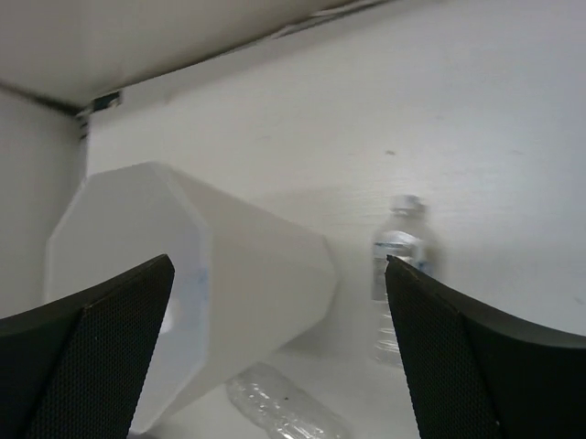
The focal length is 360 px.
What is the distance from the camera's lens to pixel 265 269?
0.323 metres

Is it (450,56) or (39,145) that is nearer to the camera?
(450,56)

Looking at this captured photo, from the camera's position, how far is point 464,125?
1.414ft

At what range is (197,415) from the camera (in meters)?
0.602

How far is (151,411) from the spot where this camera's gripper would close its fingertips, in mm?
201

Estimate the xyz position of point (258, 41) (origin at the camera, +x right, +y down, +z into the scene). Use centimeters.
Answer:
(-5.8, -31.0, 60.1)

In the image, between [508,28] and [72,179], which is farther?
[72,179]

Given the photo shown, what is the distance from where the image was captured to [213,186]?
624mm

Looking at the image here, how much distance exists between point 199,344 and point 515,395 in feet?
0.701

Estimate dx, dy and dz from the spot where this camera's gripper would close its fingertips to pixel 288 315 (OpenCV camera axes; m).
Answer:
(0.002, 0.079, 0.231)

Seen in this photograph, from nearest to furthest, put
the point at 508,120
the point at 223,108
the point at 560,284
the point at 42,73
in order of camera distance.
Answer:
the point at 560,284
the point at 508,120
the point at 223,108
the point at 42,73

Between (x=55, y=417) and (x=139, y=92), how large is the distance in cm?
78.8

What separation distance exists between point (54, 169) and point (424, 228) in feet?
2.843

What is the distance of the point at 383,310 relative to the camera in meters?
0.462

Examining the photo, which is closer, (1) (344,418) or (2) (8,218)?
(1) (344,418)

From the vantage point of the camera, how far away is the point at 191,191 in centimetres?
27.7

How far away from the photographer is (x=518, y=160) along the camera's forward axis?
15.76 inches

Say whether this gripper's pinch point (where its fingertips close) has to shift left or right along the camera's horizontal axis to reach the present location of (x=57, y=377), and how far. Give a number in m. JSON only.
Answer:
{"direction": "left", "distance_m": 0.047}

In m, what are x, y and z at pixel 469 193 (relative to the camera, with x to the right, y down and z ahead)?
(0.209, -0.038, 0.423)

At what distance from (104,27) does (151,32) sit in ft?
0.240

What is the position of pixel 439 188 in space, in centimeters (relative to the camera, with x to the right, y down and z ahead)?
(18.0, -4.5, 43.9)

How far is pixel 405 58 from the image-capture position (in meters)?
0.475

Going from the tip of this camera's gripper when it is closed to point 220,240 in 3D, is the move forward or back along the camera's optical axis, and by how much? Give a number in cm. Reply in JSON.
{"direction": "forward", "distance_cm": 11.5}

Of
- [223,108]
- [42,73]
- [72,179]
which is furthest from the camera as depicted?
[72,179]

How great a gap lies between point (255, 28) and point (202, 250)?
48.6 centimetres

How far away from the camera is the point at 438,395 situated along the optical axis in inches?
3.84

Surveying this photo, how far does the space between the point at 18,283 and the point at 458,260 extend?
88.6 centimetres
